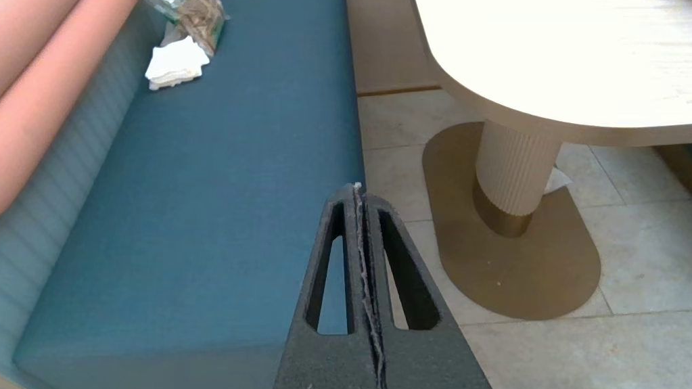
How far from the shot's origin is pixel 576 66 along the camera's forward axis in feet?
1.415

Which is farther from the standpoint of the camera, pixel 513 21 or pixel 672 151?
pixel 672 151

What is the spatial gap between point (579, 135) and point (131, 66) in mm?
961

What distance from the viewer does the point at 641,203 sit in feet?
4.117

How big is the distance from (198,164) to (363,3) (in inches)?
35.89

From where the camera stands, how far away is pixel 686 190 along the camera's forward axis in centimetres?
127.6

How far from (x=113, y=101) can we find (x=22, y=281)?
1.480 ft

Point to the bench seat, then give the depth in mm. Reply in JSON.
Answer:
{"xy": [206, 193], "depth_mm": 747}

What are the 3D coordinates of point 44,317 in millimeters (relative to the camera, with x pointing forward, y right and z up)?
(593, -433, -176)

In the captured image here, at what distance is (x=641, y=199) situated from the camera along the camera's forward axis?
1266 mm

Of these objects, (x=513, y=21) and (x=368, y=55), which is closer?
(x=513, y=21)

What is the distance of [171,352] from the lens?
0.554 meters

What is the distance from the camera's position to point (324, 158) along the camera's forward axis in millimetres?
782

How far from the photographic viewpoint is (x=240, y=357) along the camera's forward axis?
1.883 feet

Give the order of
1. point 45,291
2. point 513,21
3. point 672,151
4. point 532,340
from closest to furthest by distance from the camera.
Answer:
point 513,21
point 45,291
point 532,340
point 672,151

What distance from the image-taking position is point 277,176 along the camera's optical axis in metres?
0.762

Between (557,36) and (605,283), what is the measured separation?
0.840 m

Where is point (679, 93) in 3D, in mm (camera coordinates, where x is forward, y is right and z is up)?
(393, 278, 84)
